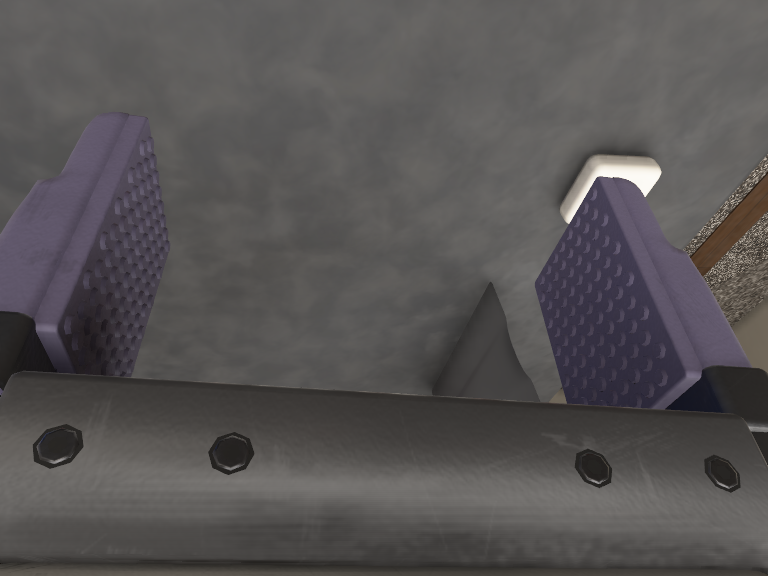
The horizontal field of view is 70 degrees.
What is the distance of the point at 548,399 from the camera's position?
1021 mm

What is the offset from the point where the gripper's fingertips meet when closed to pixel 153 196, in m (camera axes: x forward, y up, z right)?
(-0.015, 0.001, -0.045)

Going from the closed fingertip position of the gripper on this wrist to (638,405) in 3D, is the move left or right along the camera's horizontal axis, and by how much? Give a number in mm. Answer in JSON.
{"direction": "right", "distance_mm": 49}

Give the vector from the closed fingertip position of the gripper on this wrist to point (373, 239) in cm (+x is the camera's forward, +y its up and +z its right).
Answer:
(45.8, 3.4, -0.9)

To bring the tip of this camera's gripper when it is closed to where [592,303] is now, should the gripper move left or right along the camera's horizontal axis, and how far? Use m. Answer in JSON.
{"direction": "right", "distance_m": 0.048}

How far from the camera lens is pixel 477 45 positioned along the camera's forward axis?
436mm

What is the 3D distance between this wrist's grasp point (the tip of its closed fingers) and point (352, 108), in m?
0.355

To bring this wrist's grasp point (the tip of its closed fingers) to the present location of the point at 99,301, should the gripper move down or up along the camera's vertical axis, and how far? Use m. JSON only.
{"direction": "down", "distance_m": 0.020}

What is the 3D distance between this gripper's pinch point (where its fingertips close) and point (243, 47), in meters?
0.329

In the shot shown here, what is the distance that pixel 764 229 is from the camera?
6.890 feet

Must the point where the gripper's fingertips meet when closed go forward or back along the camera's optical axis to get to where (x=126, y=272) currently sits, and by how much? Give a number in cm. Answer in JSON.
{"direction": "back", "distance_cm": 2.7}

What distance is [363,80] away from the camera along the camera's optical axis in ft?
1.446

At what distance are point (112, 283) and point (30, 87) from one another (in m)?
0.388

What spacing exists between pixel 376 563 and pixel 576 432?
0.099 ft

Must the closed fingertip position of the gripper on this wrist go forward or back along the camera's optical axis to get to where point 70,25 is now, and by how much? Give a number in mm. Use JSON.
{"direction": "forward", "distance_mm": 237}

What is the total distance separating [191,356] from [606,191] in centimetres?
64.9

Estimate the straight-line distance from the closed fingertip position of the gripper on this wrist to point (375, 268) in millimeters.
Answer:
497

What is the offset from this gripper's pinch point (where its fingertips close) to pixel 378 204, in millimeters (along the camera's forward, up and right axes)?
(420, 65, -3)

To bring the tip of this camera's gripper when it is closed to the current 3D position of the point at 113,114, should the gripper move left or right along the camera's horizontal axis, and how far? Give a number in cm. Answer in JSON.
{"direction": "left", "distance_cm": 4.9}

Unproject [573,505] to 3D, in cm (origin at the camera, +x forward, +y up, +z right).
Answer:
(6.4, -2.5, 2.2)
